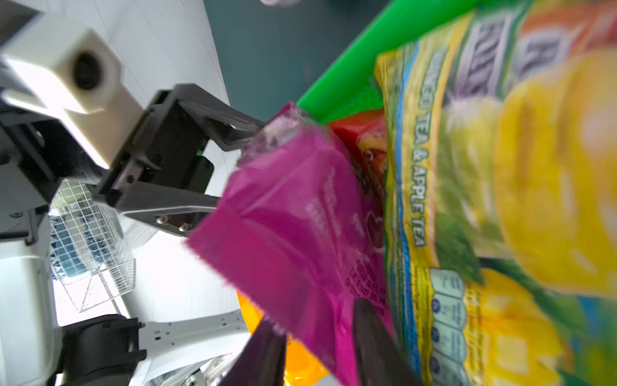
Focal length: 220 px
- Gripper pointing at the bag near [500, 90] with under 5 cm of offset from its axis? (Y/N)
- N
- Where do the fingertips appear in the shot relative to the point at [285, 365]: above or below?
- above
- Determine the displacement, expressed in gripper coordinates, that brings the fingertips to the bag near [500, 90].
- 5.3 cm right, 8.4 cm up, 0.5 cm forward
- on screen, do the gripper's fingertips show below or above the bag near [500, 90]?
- below
